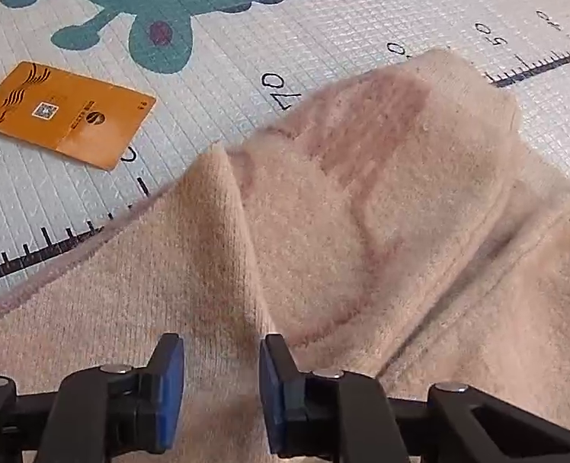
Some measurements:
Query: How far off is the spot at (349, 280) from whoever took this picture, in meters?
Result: 0.218 m
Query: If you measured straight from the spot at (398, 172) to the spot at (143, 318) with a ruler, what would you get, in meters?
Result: 0.134 m
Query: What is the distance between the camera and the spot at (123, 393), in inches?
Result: 3.7 in
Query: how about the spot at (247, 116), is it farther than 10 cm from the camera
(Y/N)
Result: Y
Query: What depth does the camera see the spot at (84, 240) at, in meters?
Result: 0.233 m
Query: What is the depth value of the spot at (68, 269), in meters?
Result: 0.192 m
